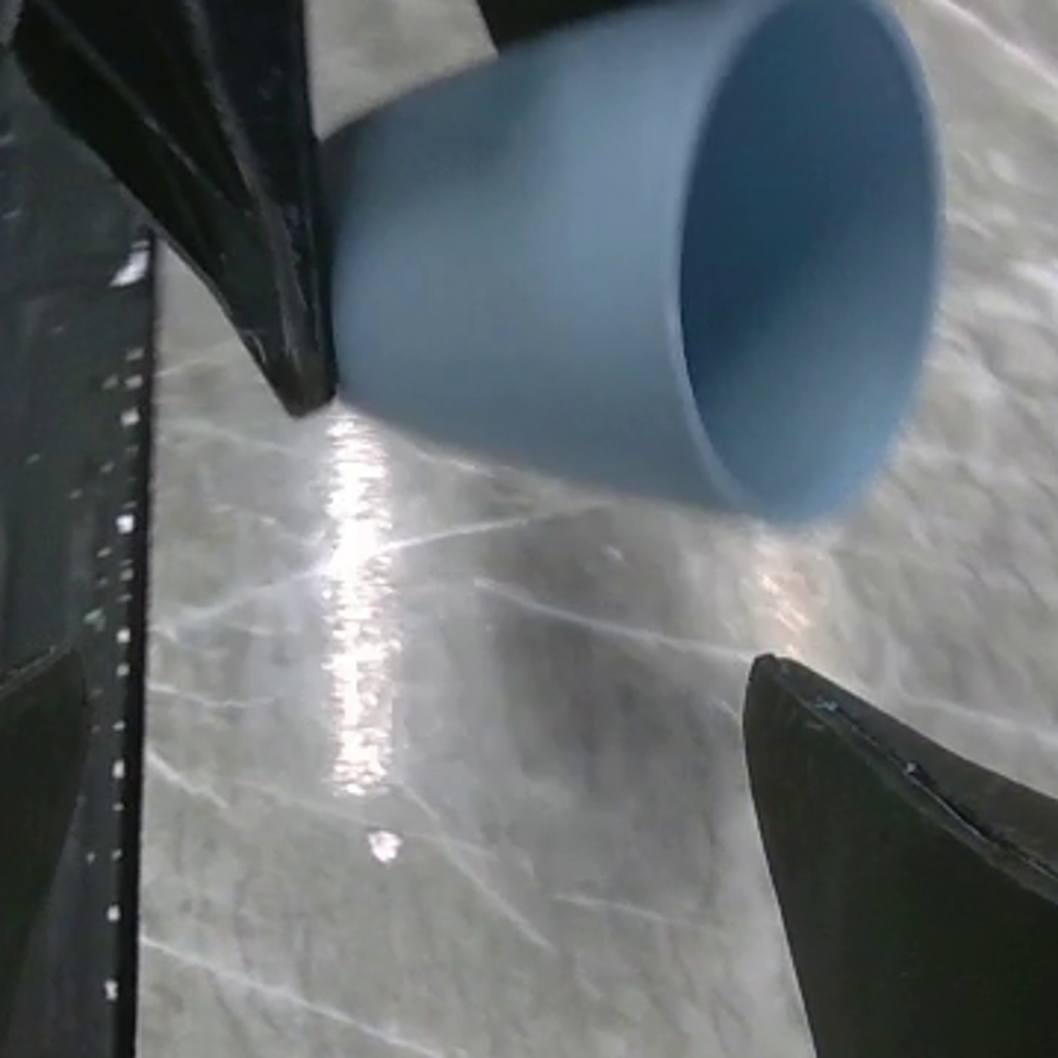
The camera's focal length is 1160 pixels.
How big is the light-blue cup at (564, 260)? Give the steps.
True size ≈ 9.6 cm
Endpoints: (334, 273), (937, 239)
Size in the image = √((937 − 334)² + (273 − 239)²) = 604 px
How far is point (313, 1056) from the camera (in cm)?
31.0
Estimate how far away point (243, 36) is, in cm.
15.6
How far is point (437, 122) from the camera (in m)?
0.172
